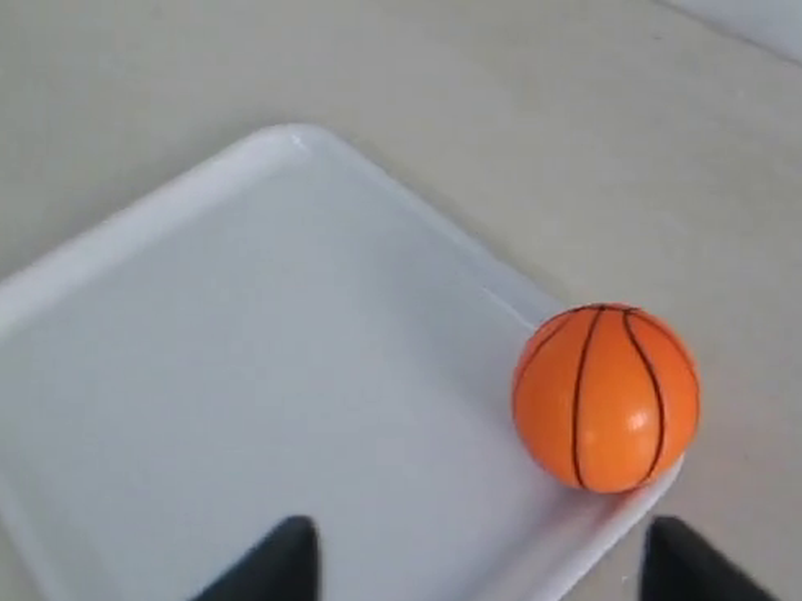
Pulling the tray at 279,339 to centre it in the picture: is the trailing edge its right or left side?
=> left
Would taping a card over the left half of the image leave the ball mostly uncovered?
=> yes
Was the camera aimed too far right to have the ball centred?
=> no
